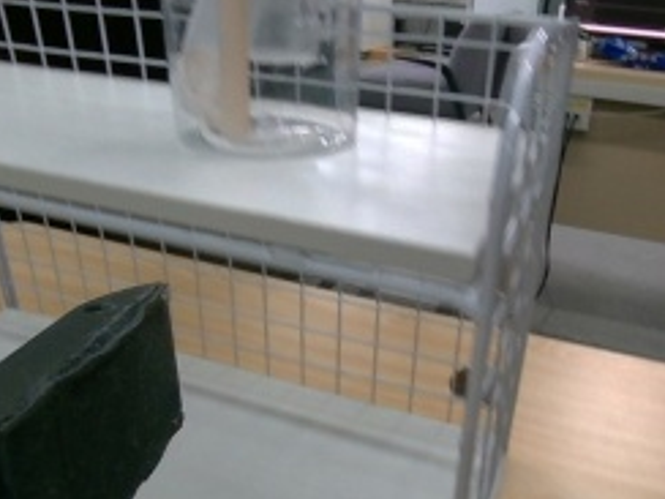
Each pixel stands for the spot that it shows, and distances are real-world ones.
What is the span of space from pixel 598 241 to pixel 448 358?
7.778ft

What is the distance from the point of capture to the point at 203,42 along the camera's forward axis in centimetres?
22.4

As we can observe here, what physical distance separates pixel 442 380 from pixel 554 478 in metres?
0.112

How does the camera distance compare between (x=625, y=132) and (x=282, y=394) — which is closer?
(x=282, y=394)

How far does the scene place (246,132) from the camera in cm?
23.2

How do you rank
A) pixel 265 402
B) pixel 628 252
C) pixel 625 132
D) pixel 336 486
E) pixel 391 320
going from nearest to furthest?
pixel 336 486, pixel 265 402, pixel 391 320, pixel 625 132, pixel 628 252

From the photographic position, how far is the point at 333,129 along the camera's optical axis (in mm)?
238

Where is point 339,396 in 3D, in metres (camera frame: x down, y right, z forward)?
(0.099, 0.006, 0.400)

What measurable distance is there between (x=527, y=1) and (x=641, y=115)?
1.146 metres

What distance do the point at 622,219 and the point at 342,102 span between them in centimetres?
152.1

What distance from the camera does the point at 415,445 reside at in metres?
0.351

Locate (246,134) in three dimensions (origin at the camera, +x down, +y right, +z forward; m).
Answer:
(-0.043, -0.031, 0.232)

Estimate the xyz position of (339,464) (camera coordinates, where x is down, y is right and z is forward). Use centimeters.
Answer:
(12.6, 0.5, 34.5)

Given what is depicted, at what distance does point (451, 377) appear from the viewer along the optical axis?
1.382 feet

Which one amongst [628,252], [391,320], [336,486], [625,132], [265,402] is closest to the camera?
[336,486]

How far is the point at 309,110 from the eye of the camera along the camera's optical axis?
0.761ft

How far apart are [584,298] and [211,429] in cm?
200.4

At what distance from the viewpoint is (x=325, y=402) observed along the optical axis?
39.5cm

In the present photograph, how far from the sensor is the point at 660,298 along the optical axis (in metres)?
2.077

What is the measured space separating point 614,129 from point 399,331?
1.256 metres

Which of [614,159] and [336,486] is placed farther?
[614,159]

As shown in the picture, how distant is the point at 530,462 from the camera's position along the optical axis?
13.62 inches

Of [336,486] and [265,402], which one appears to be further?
[265,402]
